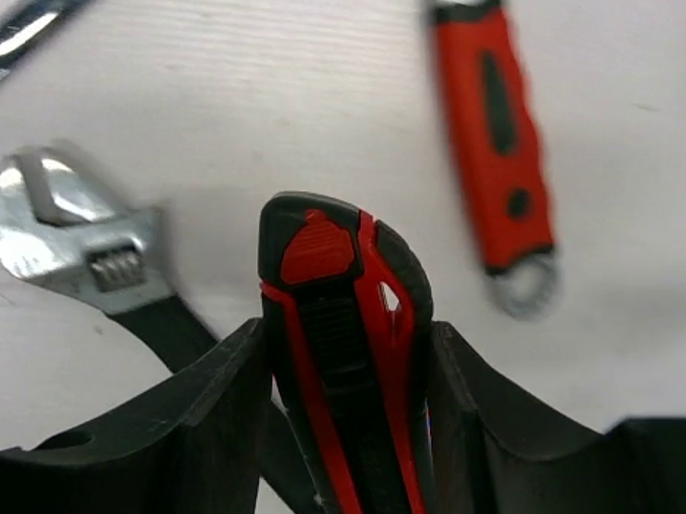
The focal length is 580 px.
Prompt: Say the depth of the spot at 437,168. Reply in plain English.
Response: From the viewpoint of this photo, the spot at 437,168 is 23.0cm away.

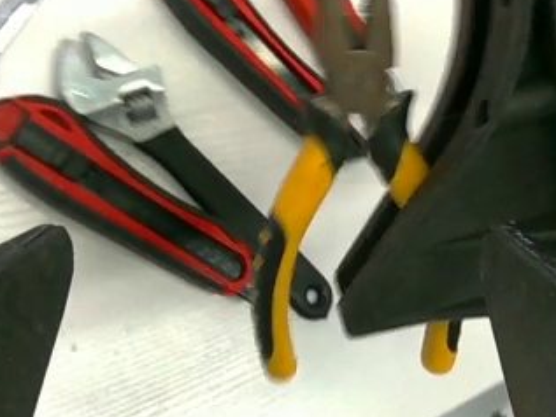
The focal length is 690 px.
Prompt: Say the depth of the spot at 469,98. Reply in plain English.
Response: From the viewpoint of this photo, the spot at 469,98 is 21.4cm away.

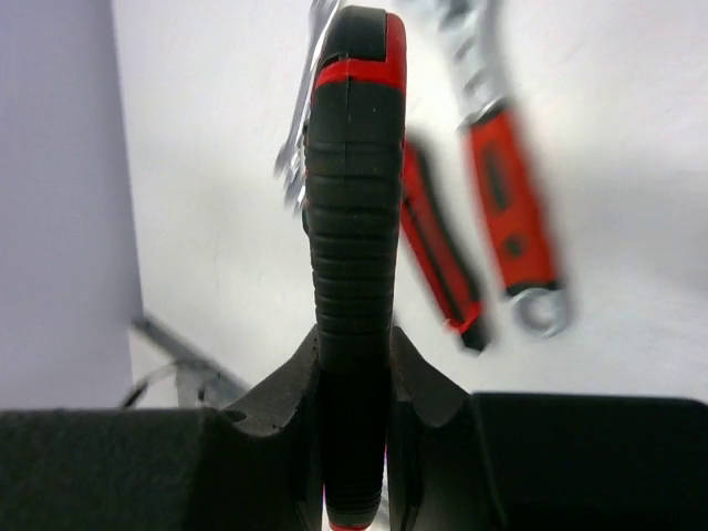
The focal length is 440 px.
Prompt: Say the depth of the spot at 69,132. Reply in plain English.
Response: From the viewpoint of this photo, the spot at 69,132 is 63.3cm away.

